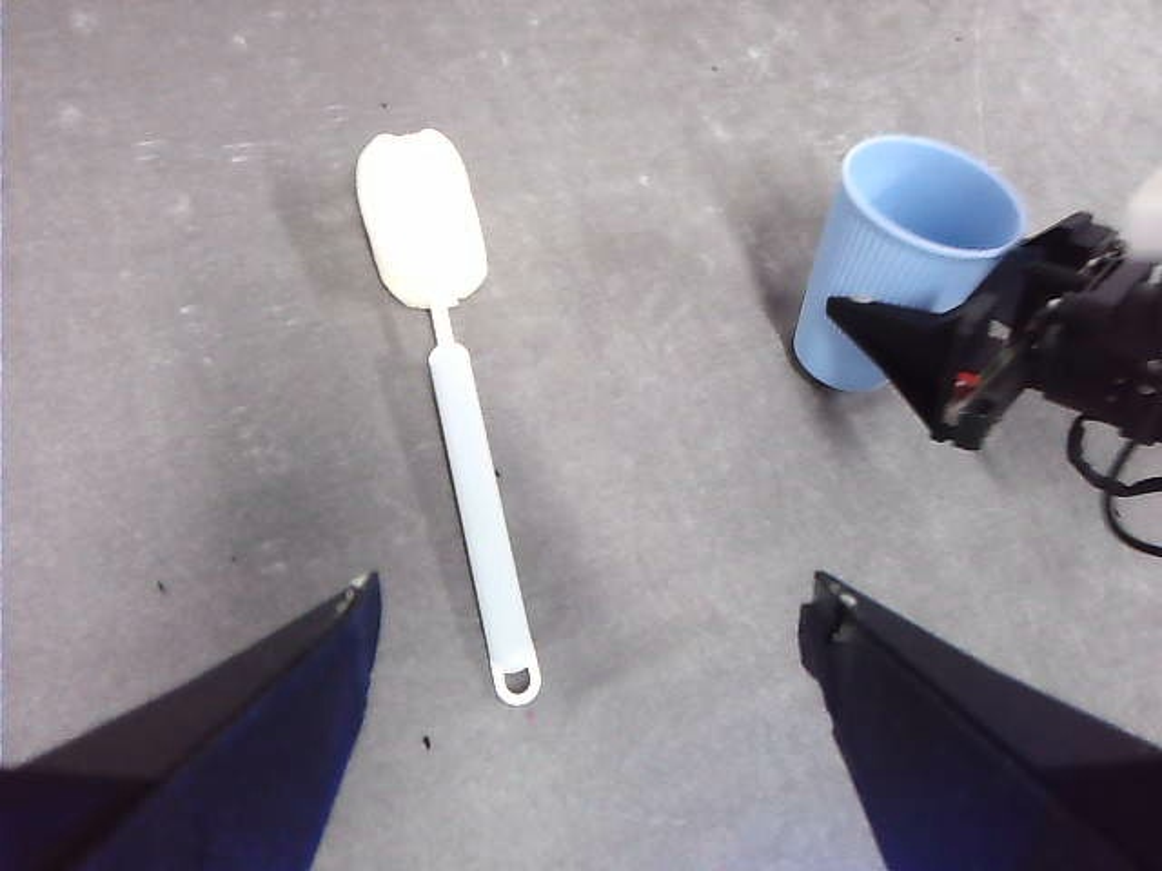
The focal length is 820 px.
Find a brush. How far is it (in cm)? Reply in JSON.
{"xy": [463, 418], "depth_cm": 37.6}
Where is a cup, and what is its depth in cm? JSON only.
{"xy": [899, 254], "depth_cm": 36.1}
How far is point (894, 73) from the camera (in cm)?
61.3
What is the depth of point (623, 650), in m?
0.367
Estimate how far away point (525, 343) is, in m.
0.433
